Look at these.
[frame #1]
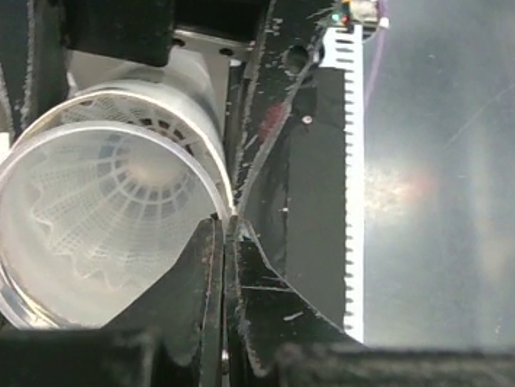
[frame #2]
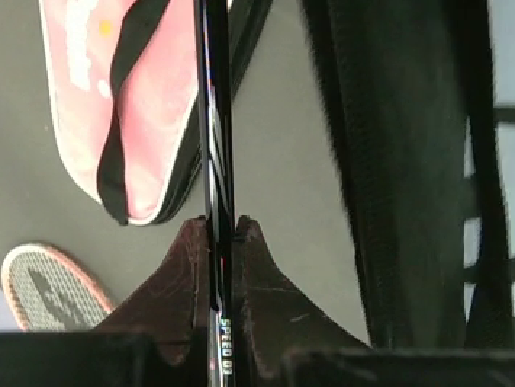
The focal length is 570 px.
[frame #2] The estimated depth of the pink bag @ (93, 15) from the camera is 30.0 cm.
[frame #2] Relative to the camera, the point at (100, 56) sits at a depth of 31.4 cm.
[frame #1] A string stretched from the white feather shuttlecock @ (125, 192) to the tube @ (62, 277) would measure 3.1 cm.
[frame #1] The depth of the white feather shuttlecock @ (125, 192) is 16.9 cm.
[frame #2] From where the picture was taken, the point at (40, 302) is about 60.4 cm away.
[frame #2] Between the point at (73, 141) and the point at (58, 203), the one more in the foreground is the point at (73, 141).
